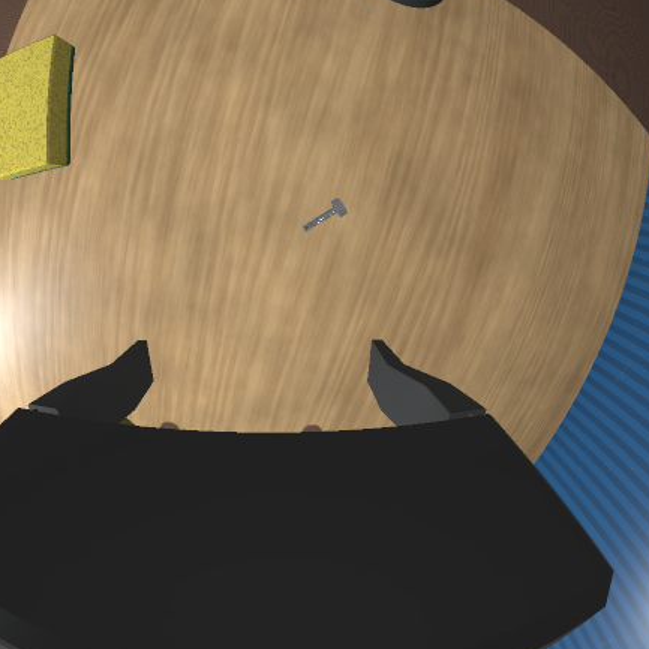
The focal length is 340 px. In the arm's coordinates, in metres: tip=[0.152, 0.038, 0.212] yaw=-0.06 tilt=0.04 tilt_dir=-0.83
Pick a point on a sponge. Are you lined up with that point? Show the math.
Sponge: pixel (30, 110)
Spot straight below the gripper: (262, 281)
Offset right in the image ≈ -0.185 m
Offset up in the image ≈ 0.156 m
Image right, in the arm's axes = (cos(yaw), sin(yaw)) = (cos(-0.06), sin(-0.06)) = (0.998, -0.060)
Image up, in the arm's axes = (-sin(yaw), cos(yaw)) = (0.060, 0.998)
Move = offset right × image right + offset up × image up = -0.185 × (0.998, -0.060) + 0.156 × (0.060, 0.998) = (-0.175, 0.167) m
Goal = tip + move = (0.152, 0.038) + (-0.175, 0.167) = (-0.023, 0.205) m
Length of the move = √((-0.175)² + 0.167²) = 0.242 m
Lined up (within 0.02 m)? 0.242 ≥ 0.02, so no
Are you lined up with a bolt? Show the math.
Bolt: pixel (327, 213)
Spot straight below the gripper: (262, 281)
Offset right in the image ≈ 0.050 m
Offset up in the image ≈ 0.055 m
Image right, in the arm's axes = (cos(yaw), sin(yaw)) = (cos(-0.06), sin(-0.06)) = (0.998, -0.060)
Image up, in the arm's axes = (-sin(yaw), cos(yaw)) = (0.060, 0.998)
Move = offset right × image right + offset up × image up = 0.050 × (0.998, -0.060) + 0.055 × (0.060, 0.998) = (0.053, 0.052) m
Goal = tip + move = (0.152, 0.038) + (0.053, 0.052) = (0.205, 0.090) m
Length of the move = √(0.053² + 0.052²) = 0.074 m
Lined up (within 0.02 m)? 0.074 ≥ 0.02, so no
